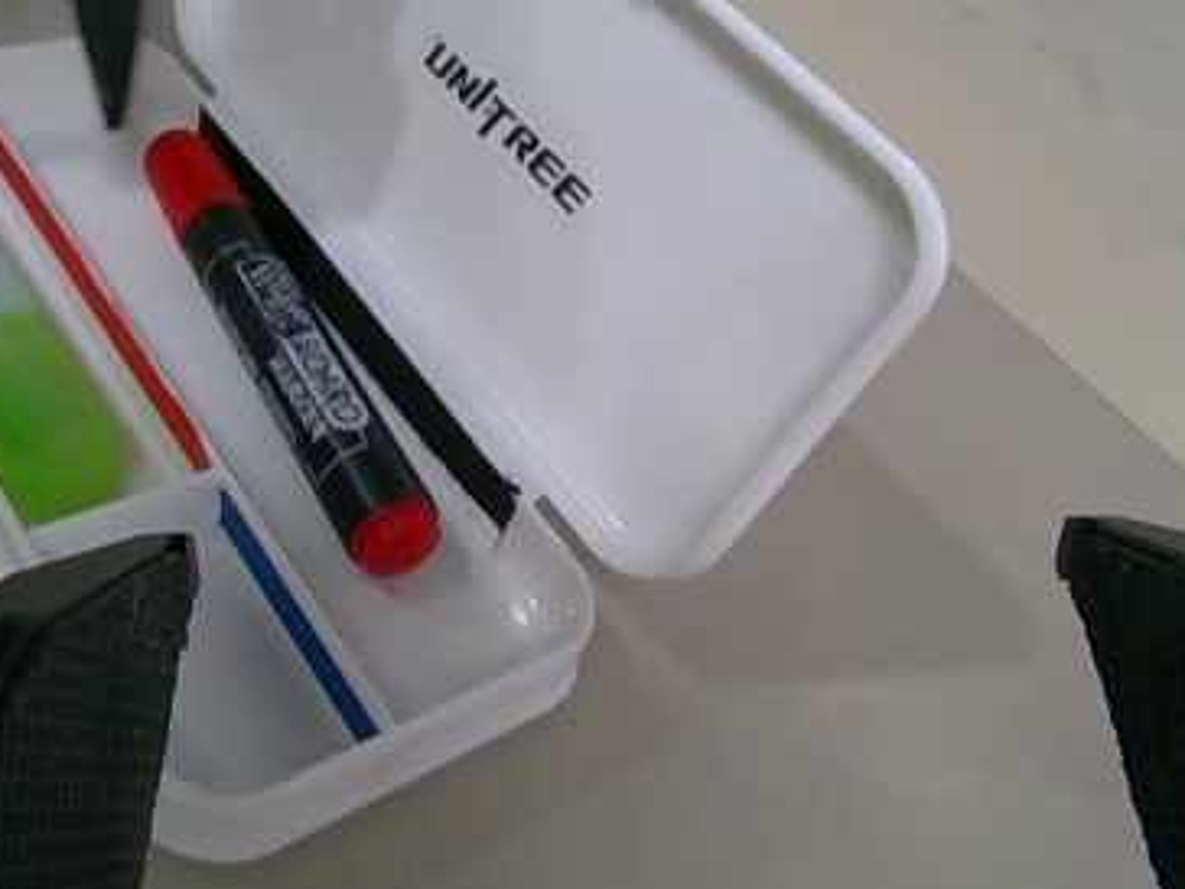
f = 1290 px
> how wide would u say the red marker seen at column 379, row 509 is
1.6 cm
